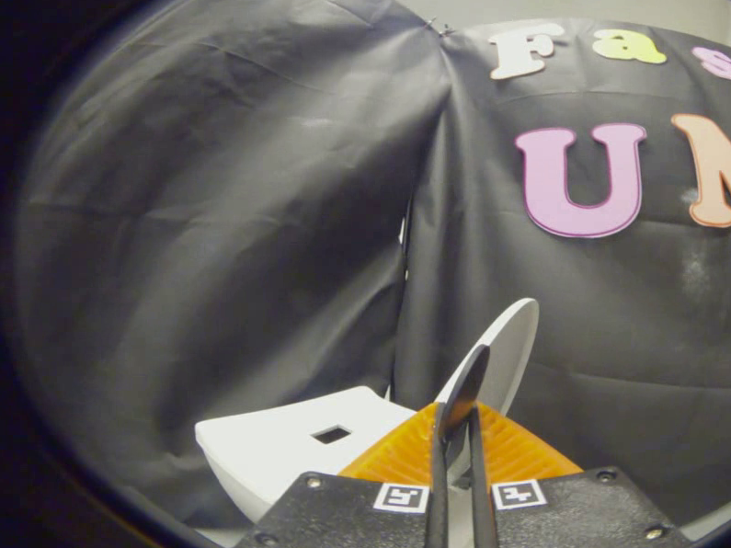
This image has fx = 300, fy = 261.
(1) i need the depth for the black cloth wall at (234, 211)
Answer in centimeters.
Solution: 44.5 centimeters
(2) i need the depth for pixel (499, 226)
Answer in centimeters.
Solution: 62.6 centimeters
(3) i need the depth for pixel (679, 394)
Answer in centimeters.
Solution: 24.8 centimeters
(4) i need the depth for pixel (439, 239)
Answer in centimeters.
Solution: 64.5 centimeters
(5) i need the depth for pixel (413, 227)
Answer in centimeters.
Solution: 65.8 centimeters
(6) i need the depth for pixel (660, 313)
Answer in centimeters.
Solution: 32.3 centimeters
